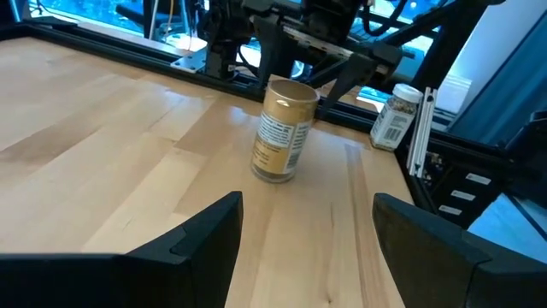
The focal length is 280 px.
In the left-right direction, the white-lid jar located at (395,115) is displaced from the claw by 181mm right.
The picture puts the white-lid jar located at (395,115) at a depth of 447mm.
